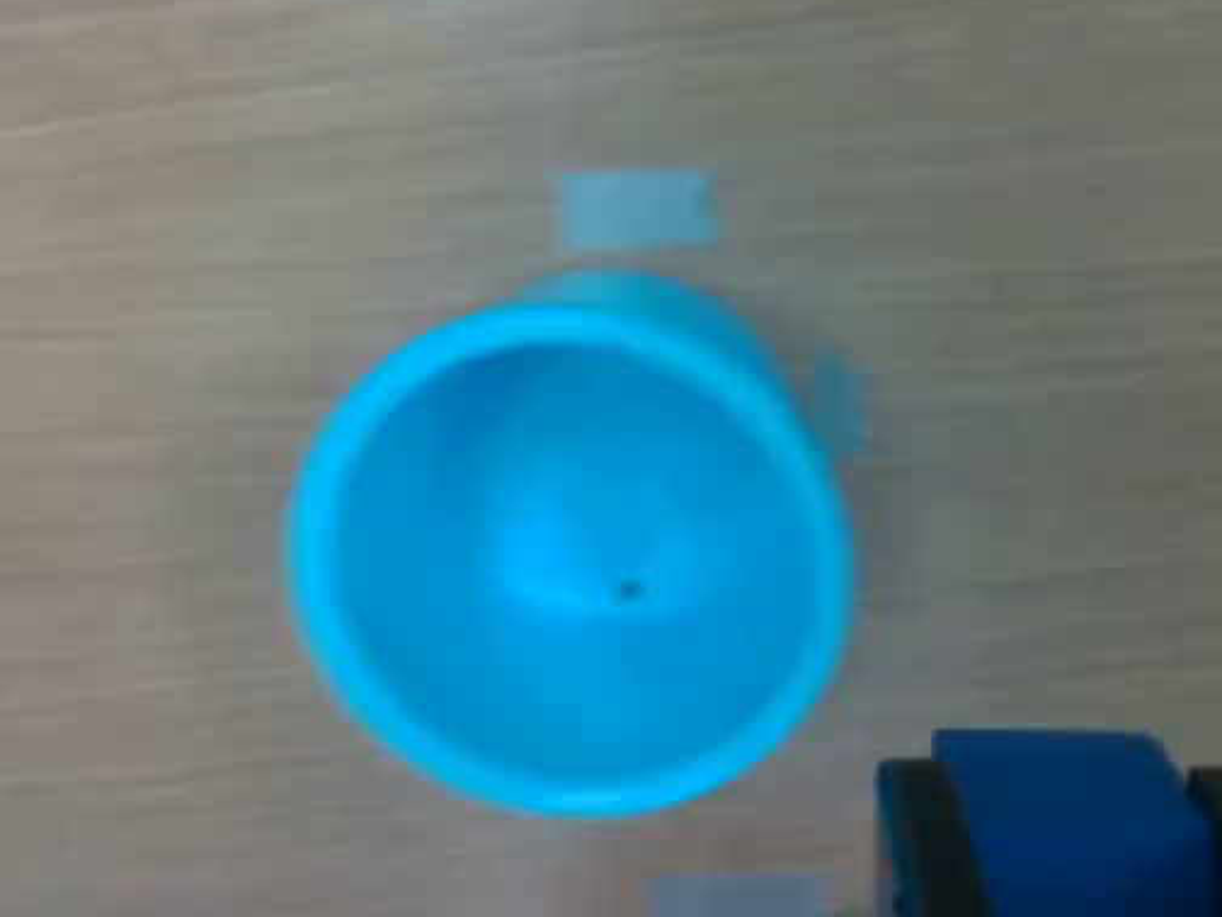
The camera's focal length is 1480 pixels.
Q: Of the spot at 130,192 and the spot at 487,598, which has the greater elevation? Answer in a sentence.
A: Of the spot at 130,192 and the spot at 487,598, the spot at 487,598 is higher.
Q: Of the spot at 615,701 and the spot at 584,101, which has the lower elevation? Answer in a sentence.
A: The one that's lower is the spot at 584,101.
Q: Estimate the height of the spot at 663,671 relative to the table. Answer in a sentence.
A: Relative to the table, the height of the spot at 663,671 is 34mm.
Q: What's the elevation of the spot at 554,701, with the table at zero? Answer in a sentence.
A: Relative to the table, the height of the spot at 554,701 is 47mm.
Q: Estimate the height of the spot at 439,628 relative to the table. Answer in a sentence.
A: Measured up from the table, the spot at 439,628 is at 45mm.
